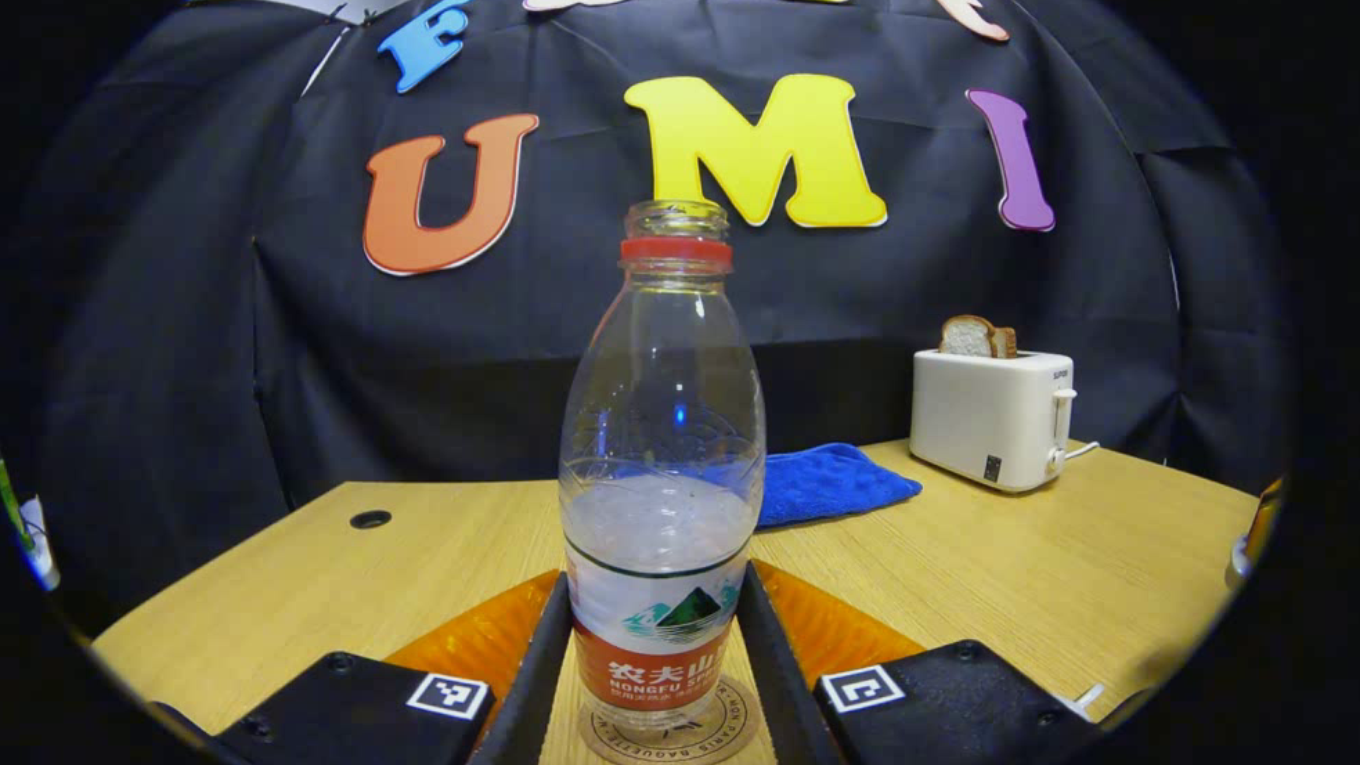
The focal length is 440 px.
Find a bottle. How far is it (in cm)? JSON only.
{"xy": [664, 419], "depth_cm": 10.0}
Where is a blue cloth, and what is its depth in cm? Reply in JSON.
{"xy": [823, 482], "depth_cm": 41.4}
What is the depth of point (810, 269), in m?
0.529
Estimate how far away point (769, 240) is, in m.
0.529
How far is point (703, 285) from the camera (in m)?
0.109
